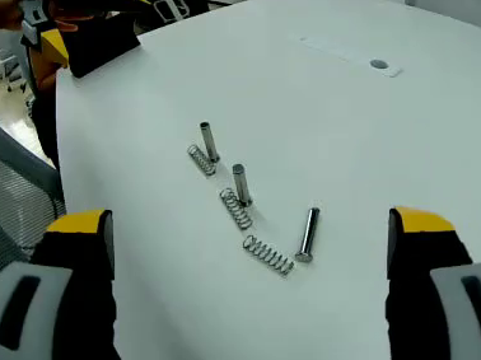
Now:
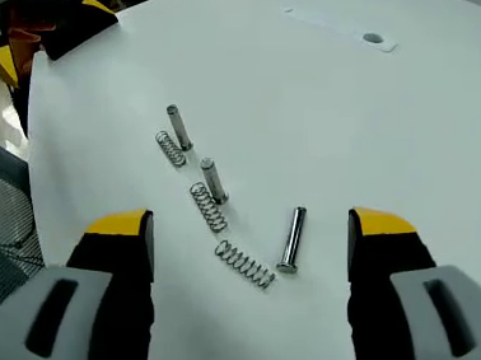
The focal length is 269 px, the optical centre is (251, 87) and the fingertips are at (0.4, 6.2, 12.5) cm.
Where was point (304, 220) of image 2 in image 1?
[318, 218]
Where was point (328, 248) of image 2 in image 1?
[341, 240]
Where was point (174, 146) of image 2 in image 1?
[205, 158]
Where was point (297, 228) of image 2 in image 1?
[311, 225]
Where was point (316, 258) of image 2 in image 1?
[327, 249]
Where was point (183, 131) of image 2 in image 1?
[213, 145]
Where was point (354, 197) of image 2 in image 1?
[370, 198]
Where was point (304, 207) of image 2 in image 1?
[318, 208]
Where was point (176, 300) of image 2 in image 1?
[207, 287]
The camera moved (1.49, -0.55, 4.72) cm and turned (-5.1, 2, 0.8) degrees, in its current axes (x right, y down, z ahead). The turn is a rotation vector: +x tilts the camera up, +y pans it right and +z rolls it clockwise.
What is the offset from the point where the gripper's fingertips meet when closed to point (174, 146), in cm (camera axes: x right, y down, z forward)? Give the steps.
In image 1: (205, 158)
Lens distortion: small
Without the rotation = (205, 158) rotated by (5.1, -2, -0.8) degrees = (197, 134)
Parallax in x = 197 - 174 = 23 px
Pixels from centre = 197 - 251 = -54 px
Depth = (focal length * move right - pixels from centre * move ahead) / parallax = (269 * 1.49 - (-54) * 4.72) / 23 = (400.81 - (-254.88)) / 23 = 655.69 / 23 = 28.5 cm
Right of the camera: about -8.5 cm
Down from the camera: about 6.6 cm
From the fingertips = (right, down, depth) - fingertips = (-8.5, 6.6, 28.5) - (0.4, 6.2, 12.5) = (-8.9, 0.4, 16.0) cm
If I closed now, would that point be between the fingertips? no
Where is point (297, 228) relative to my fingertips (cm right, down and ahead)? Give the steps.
In image 1: (311, 225)
Lens distortion: large, but it has little effect on this depth
Without the rotation = (311, 225) rotated by (5.1, -2, -0.8) degrees = (301, 194)
Parallax in y = 194 - 228 = -34 px
Pixels from centre = 194 - 87 = 107 px
Depth = (focal length * move down - pixels from centre * move ahead) / parallax = (269 * (-0.55) - 107 * 4.72) / (-34) = (-147.95 - 505.04) / (-34) = -652.99 / (-34) = 19.2 cm
Right of the camera: about 3.6 cm
Down from the camera: about 11.3 cm
From the fingertips = (right, down, depth) - fingertips = (3.6, 11.3, 19.2) - (0.4, 6.2, 12.5) = (3.2, 5.1, 6.7) cm
If I closed now, would that point be between the fingertips? no
